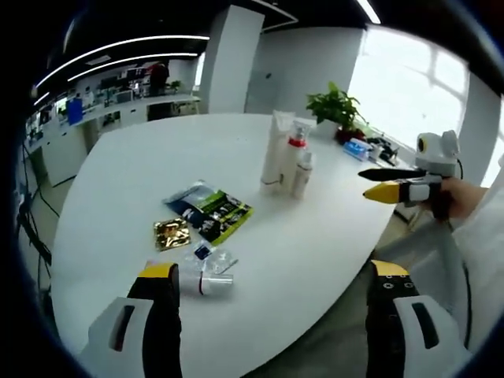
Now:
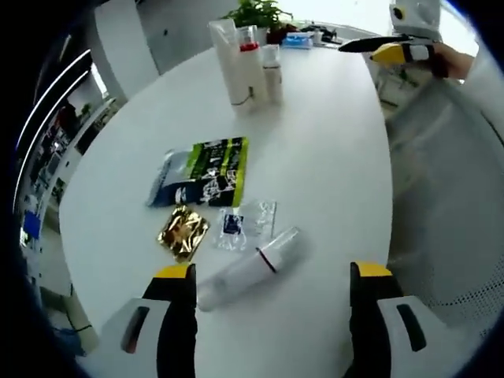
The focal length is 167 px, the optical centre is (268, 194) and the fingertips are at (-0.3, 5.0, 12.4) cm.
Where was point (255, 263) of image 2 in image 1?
[194, 281]
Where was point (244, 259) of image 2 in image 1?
[190, 272]
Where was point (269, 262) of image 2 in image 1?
[201, 285]
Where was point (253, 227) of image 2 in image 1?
[212, 264]
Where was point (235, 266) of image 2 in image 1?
[183, 275]
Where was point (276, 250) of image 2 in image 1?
[209, 282]
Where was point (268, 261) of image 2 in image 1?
[200, 284]
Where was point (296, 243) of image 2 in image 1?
[226, 288]
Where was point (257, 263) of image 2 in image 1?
[195, 282]
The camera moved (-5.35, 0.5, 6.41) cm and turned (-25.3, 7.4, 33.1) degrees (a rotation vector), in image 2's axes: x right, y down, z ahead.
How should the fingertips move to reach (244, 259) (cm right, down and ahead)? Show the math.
Match in image 1: (190, 272)
Lens distortion: significant, but it mostly cancels in the depth
Corrected for the turn = (190, 272) rotated by (25.3, -7.4, -33.1) degrees = (208, 230)
Parallax in x = 208 - 244 = -36 px
Pixels from centre = 208 - 268 = -60 px
Depth = (focal length × move right - pixels from centre × move ahead) / parallax = (167 × (-5.35) - (-60) × 6.41) / (-36) = (-893.45 - (-384.6)) / (-36) = -508.85 / (-36) = 14.1 cm
Right of the camera ≈ -2.2 cm
Down from the camera ≈ 5.9 cm
Offset = (right, down, depth) - fingertips = (-2.2, 5.9, 14.1) - (-0.3, 5.0, 12.4) = (-1.9, 0.9, 1.7) cm
Would closing now pinch that exact spot? no
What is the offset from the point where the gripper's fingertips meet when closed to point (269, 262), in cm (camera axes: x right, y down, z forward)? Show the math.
Match in image 1: (201, 285)
Lens distortion: significant, but it mostly cancels in the depth
Corrected for the turn = (201, 285) rotated by (25.3, -7.4, -33.1) degrees = (224, 232)
Parallax in x = 224 - 269 = -45 px
Pixels from centre = 224 - 268 = -44 px
Depth = (focal length × move right - pixels from centre × move ahead) / parallax = (167 × (-5.35) - (-44) × 6.41) / (-45) = (-893.45 - (-282.04)) / (-45) = -611.41 / (-45) = 13.6 cm
Right of the camera ≈ 0.1 cm
Down from the camera ≈ 5.9 cm
Offset = (right, down, depth) - fingertips = (0.1, 5.9, 13.6) - (-0.3, 5.0, 12.4) = (0.4, 0.9, 1.2) cm
Would closing now pinch that exact spot? maybe
